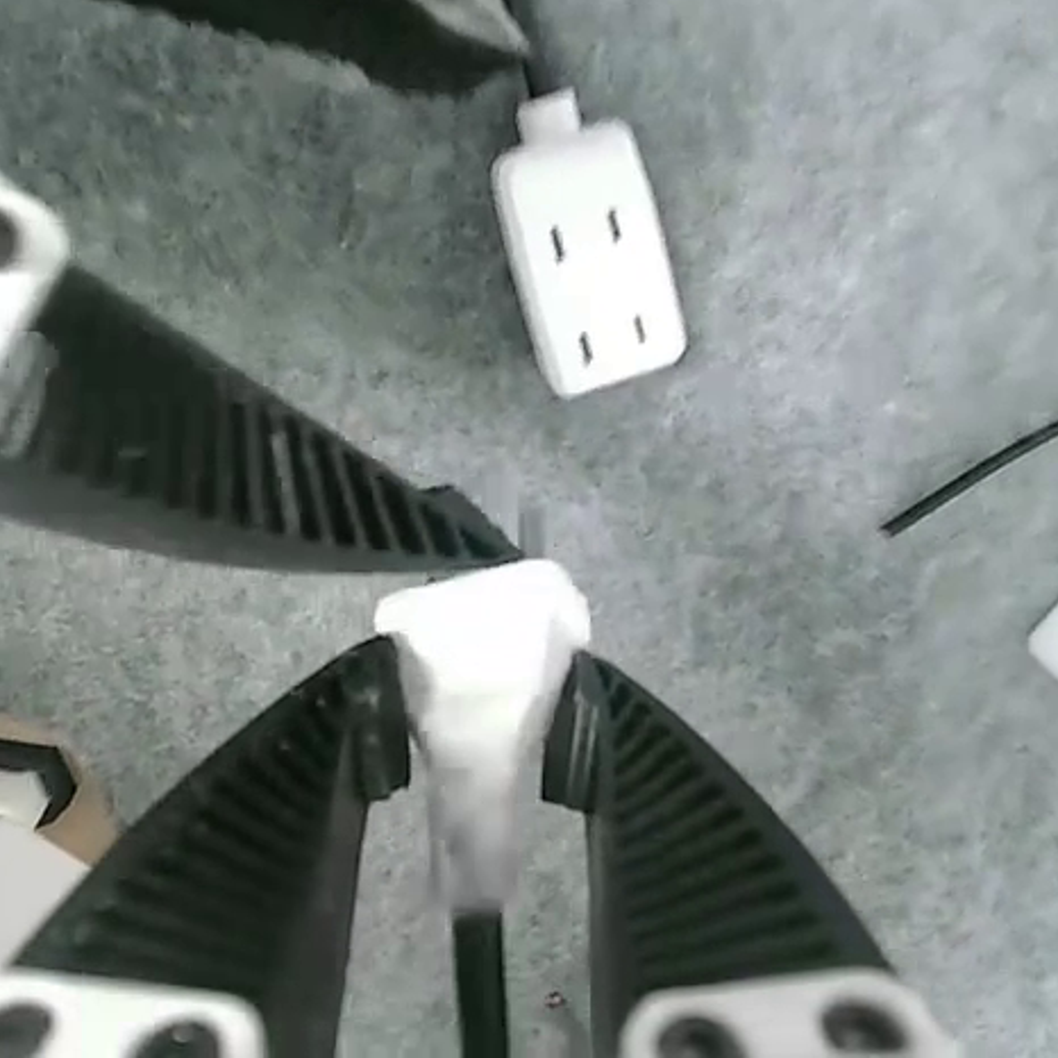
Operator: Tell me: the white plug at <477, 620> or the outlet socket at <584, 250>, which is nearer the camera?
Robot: The white plug
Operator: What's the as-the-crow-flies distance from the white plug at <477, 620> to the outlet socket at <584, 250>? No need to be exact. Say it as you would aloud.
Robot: Eleven centimetres
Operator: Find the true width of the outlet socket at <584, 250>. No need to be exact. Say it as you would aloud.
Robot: Three centimetres
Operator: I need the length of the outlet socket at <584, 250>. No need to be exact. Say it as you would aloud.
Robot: Six centimetres
